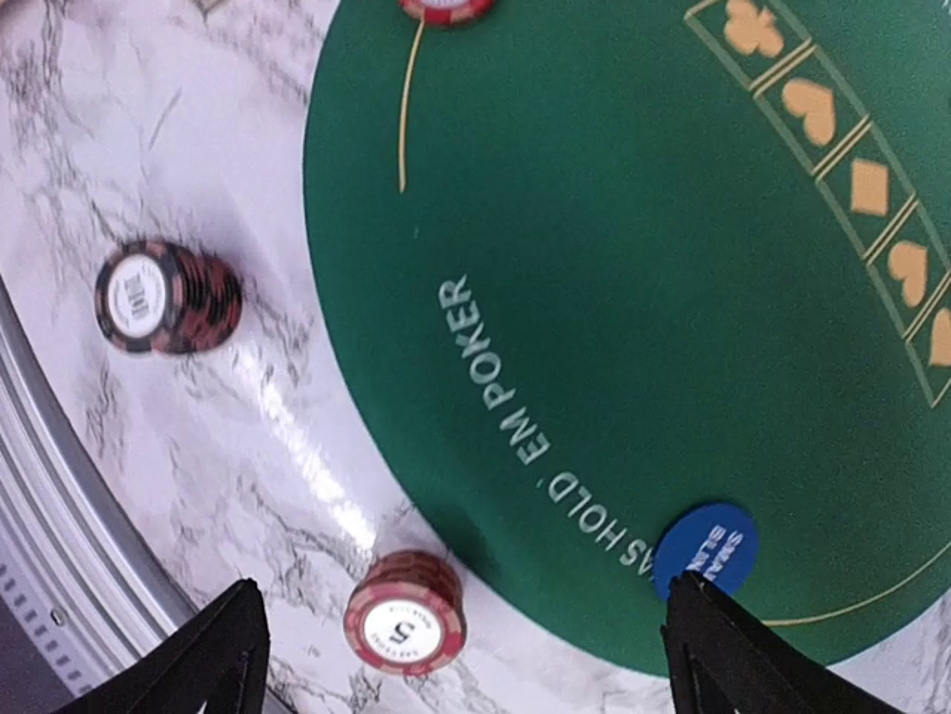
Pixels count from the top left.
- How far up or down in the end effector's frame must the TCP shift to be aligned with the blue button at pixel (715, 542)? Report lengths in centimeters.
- 6.0 centimeters down
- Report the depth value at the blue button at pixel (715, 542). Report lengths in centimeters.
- 18.1 centimeters
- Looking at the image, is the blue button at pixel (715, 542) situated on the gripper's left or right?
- right
